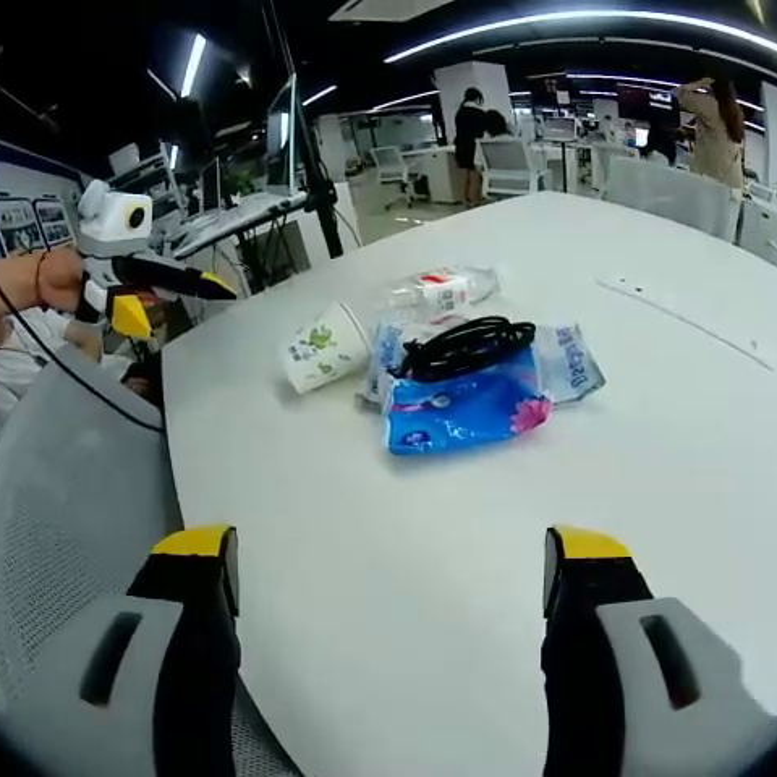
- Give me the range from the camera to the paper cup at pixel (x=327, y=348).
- 30.9 centimeters
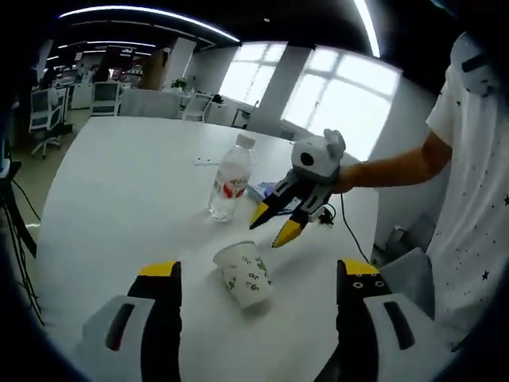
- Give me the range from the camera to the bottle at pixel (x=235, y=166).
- 27.9 centimeters
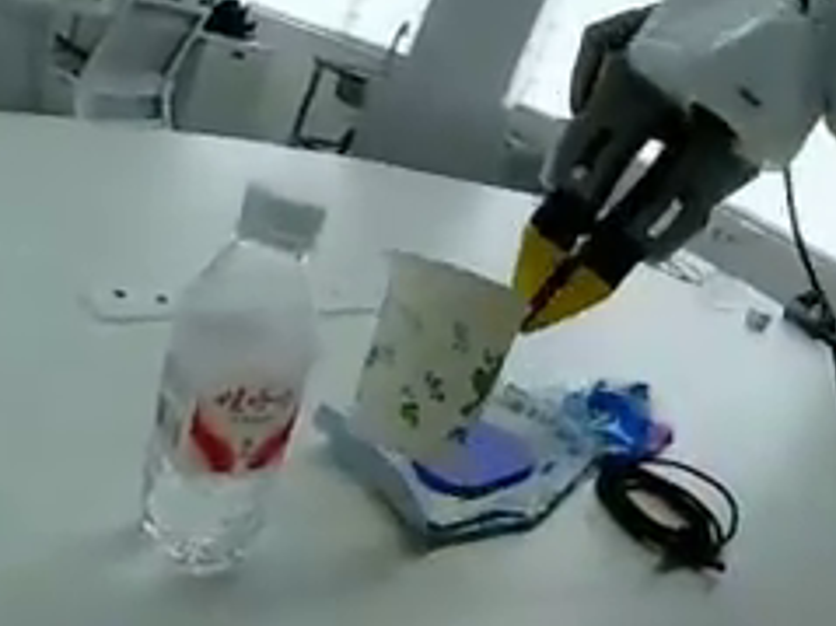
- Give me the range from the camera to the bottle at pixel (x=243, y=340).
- 26.8 centimeters
